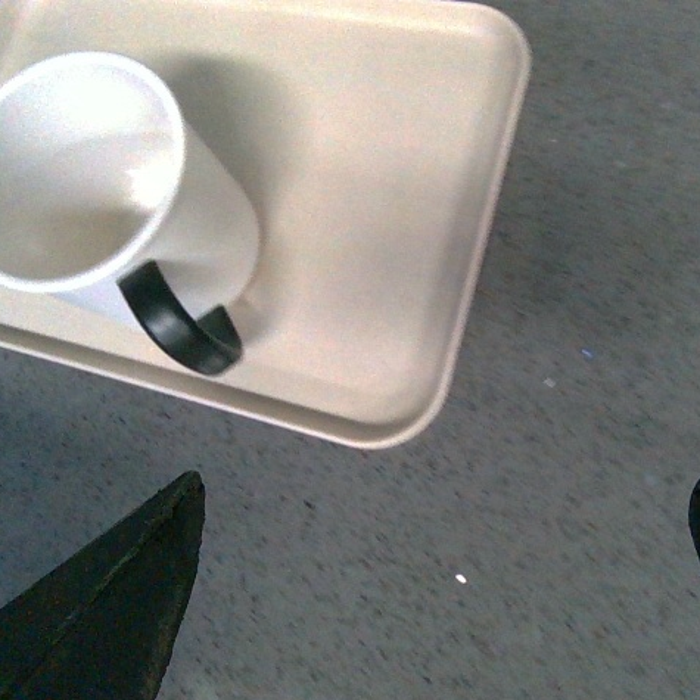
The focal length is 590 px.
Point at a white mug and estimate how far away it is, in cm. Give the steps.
Position in the image: (155, 249)
Edges: (75, 302), (169, 91)
Span in pixels = sqrt((169 - 75)^2 + (302 - 91)^2) = 231 px
Physical span ≈ 7.7 cm
Depth = focal length * physical span / span in pixels = 590 * 7.7 / 231 = 19.7 cm
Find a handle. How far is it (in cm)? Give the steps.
Position in the image: (204, 345)
Edges: (119, 281), (239, 360)
Span in pixels = sqrt((239 - 119)^2 + (360 - 281)^2) = 144 px
Physical span ≈ 4.6 cm
Depth = focal length * physical span / span in pixels = 590 * 4.6 / 144 = 18.8 cm
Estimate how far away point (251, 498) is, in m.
0.24
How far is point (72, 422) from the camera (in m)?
0.25
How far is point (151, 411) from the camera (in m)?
0.25
